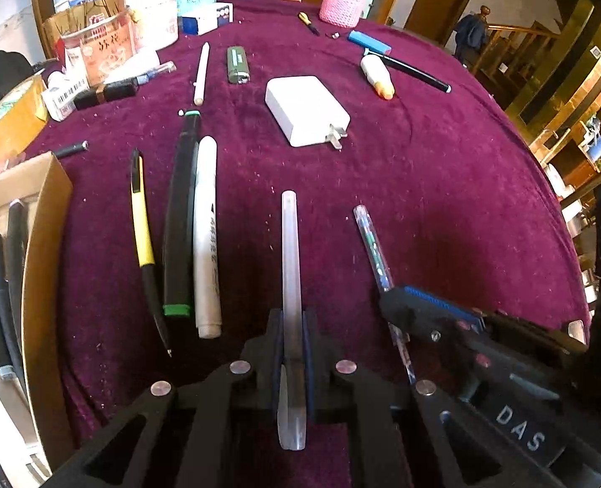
Relative to the camera, is the spot at pixel <288, 185> nearer than the white marker seen at <207, 239>? no
checking depth order, the frosted translucent pen seen at <290, 252> or the white charger seen at <305, 109> nearer the camera? frosted translucent pen
Can you tell me which is farther away, the maroon tablecloth seen at <441, 201> or the spot at pixel <461, 357>? maroon tablecloth seen at <441, 201>
If I'm looking through this camera, how far away is the spot at pixel <248, 175> in centimetres? Just the number. 15.9
Compute the depth of the spot at pixel <419, 195> in camera coordinates. Measure in centimetres. Just the number. 18.4
How far off is the spot at pixel <139, 70> from whoever took this picture in centimetres? Just the number. 18.0
I want the one farther from the camera, the spot at pixel <277, 317> or the spot at pixel <162, 60>. spot at pixel <162, 60>
